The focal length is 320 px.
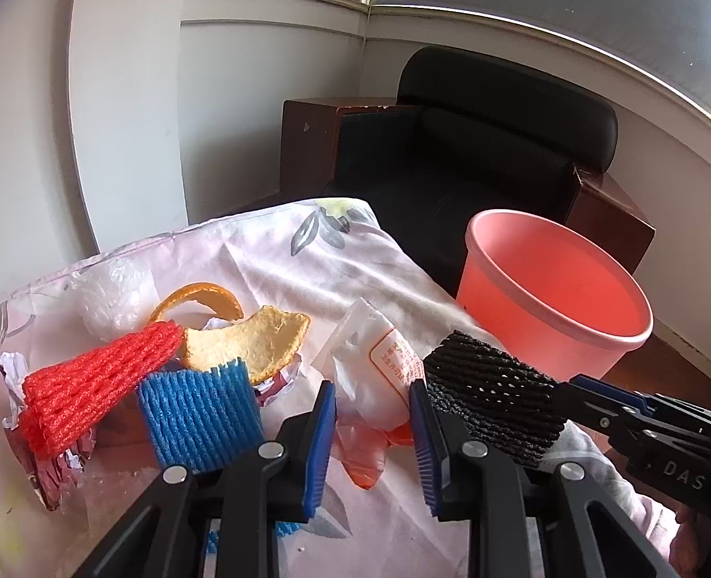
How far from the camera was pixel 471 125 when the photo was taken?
0.94 meters

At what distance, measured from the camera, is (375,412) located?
0.12m

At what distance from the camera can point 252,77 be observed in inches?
37.30

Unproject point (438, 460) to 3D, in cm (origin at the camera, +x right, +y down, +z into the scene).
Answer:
(2.1, 4.3, 7.2)

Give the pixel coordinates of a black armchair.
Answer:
(481, 162)

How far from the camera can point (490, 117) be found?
3.025 ft

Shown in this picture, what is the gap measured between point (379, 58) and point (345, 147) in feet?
2.93

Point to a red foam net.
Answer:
(93,378)

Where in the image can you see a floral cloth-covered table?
[282,267]

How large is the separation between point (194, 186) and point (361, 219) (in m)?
0.94

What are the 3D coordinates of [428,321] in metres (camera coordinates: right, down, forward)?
(0.053, 0.023, 0.230)

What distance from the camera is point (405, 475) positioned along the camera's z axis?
149 mm

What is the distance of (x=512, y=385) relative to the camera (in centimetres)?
16.6

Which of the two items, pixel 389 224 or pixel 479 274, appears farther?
pixel 389 224

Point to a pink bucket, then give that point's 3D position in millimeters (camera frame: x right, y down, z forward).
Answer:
[555,288], at (270, -4, 379)

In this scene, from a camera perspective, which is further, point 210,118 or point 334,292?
point 210,118

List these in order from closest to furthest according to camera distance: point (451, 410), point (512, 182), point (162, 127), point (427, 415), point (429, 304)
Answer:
point (427, 415), point (451, 410), point (429, 304), point (162, 127), point (512, 182)

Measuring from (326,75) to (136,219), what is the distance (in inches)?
40.17

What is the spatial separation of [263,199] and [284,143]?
0.55 metres

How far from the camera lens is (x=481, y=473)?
0.209 ft

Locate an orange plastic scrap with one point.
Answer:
[366, 446]

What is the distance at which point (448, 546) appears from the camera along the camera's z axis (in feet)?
0.38

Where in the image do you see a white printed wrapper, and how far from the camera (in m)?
(376, 367), 0.122 m
